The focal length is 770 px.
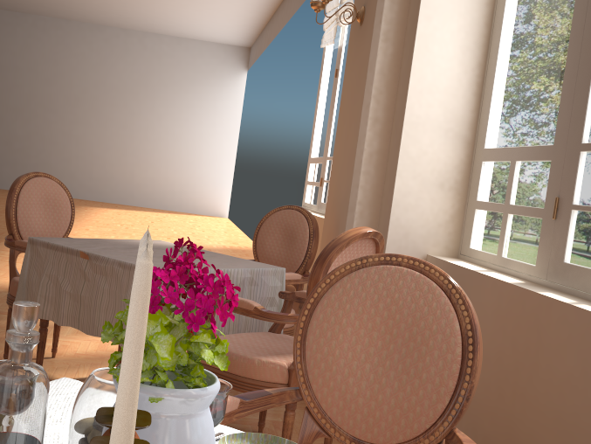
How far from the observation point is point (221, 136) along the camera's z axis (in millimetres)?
17949

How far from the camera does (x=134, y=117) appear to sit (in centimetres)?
1760

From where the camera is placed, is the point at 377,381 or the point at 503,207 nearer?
the point at 377,381

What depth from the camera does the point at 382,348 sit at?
158 cm

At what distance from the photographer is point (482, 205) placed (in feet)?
11.4

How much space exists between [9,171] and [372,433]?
17084mm

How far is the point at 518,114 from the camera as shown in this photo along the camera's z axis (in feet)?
10.7

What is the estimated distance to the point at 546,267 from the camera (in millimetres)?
2846

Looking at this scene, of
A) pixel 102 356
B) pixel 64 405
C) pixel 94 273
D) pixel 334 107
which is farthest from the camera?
pixel 334 107

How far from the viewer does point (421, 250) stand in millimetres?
3652

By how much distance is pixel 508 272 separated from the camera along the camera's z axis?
10.3ft

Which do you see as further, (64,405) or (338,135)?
(338,135)

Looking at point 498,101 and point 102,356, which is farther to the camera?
point 102,356

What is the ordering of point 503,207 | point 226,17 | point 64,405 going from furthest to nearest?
point 226,17
point 503,207
point 64,405

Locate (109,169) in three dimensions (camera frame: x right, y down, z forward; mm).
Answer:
(-4280, -1215, 17587)

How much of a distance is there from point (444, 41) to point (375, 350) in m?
2.35

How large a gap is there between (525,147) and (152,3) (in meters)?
12.4

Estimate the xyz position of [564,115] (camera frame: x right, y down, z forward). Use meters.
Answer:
(0.97, -0.38, 2.86)

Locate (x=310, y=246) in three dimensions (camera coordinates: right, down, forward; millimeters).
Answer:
(73, 124, 3876)

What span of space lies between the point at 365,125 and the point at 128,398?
11.1 feet

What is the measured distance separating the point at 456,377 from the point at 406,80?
234cm

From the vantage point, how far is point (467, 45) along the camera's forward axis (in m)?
3.62

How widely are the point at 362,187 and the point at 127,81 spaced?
14681 millimetres
